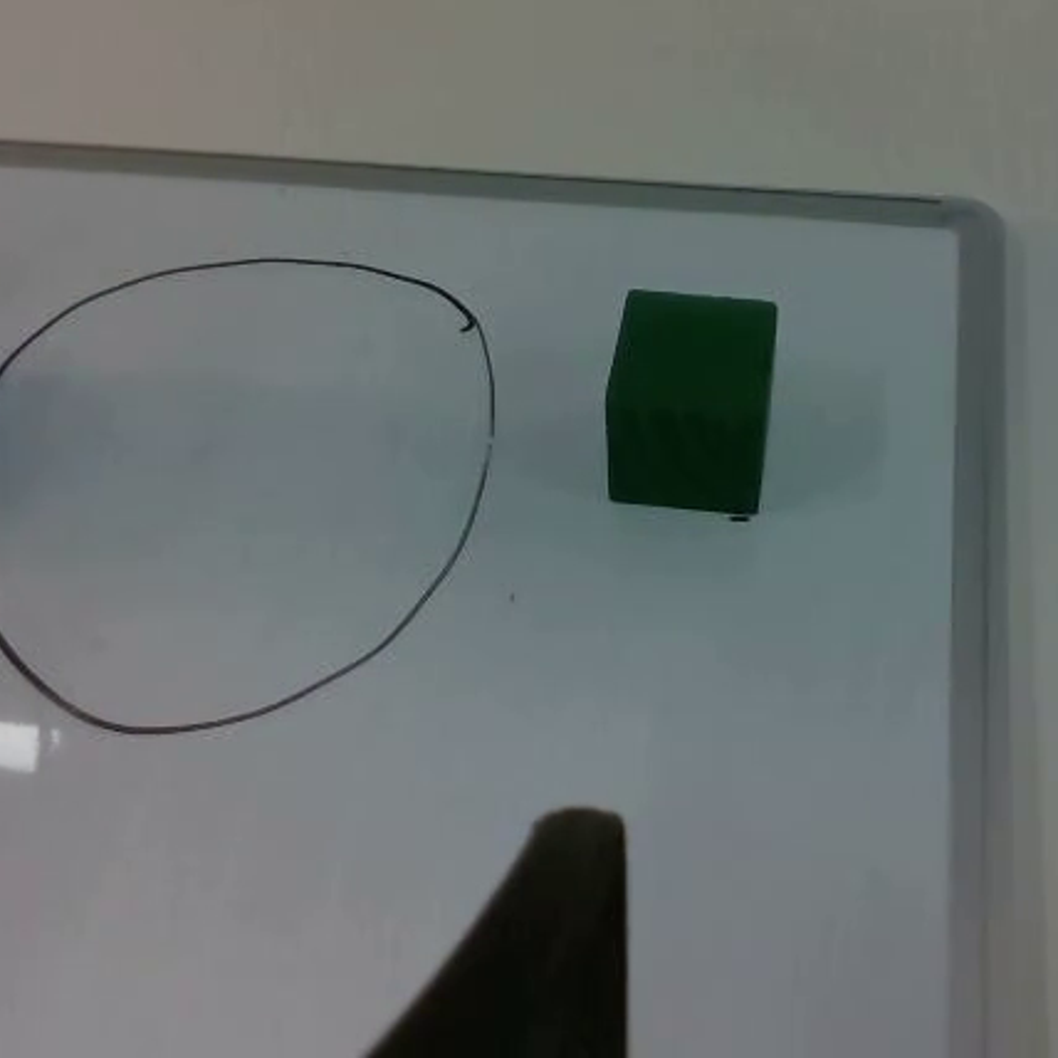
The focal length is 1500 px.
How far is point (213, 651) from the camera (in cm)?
45.3
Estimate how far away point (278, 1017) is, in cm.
38.0
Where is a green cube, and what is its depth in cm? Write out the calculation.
Location: (695, 354)
Edge pixels: (677, 507), (698, 298)
Size in pixels = sqrt((698 - 677)**2 + (507 - 298)**2) = 210 px
Physical size ~ 6.7 cm
Distance from the camera = focal length * physical size / size in pixels = 1500 * 6.7 / 210 = 47.9 cm
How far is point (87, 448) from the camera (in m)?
0.508
